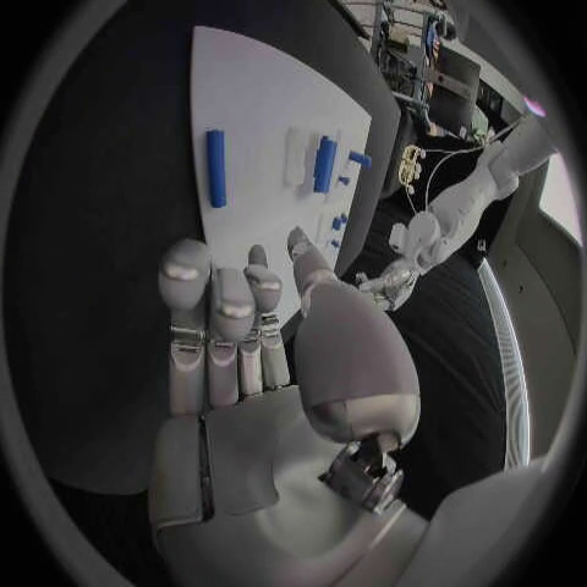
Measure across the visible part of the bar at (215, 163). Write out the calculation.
True span ~ 5.0 cm
Edges: (214, 130), (217, 207)
Span in the image = sqrt((217 - 214)**2 + (207 - 130)**2) = 77 px
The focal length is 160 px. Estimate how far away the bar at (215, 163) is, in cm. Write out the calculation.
Distance from the camera = focal length * true span / span in the image = 160 * 5.0 / 77 = 10.4 cm
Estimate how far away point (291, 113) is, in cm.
13.8
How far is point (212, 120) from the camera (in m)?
0.09
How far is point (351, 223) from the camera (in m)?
0.48
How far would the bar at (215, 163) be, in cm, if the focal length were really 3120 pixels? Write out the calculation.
Distance from the camera = focal length * true span / span in the image = 3120 * 5.0 / 77 = 202.6 cm
